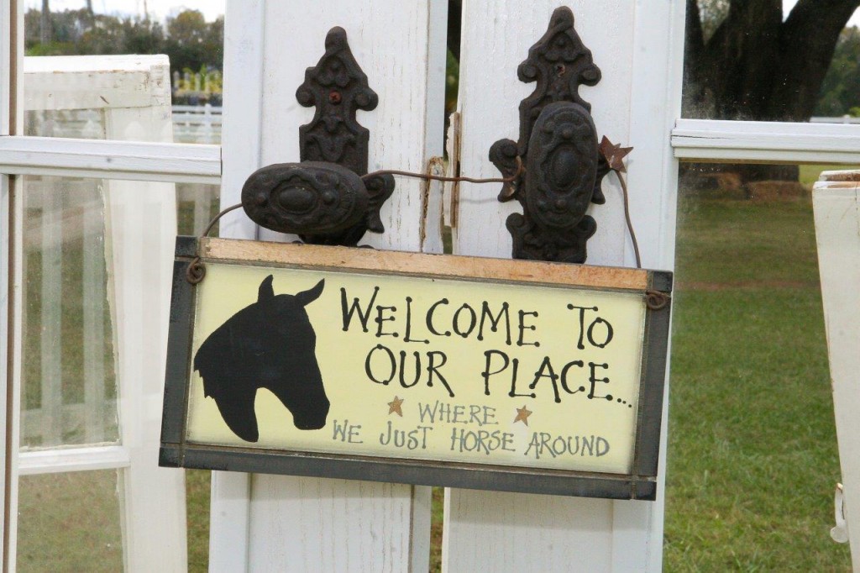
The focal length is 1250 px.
Determine the length of the plywood strip on top of sign near x=423, y=262. [m] Answer: 0.250 m
If you measured the wooden hanging sign near x=415, y=368 with a tape, what would you get along its longest side (m)? Answer: 0.278 m
How much jaw opening does the rusty cast iron door plate near x=554, y=149 require (m)? Answer: 0.067 m
depth of the wooden hanging sign near x=415, y=368
[m] Answer: 0.708 m
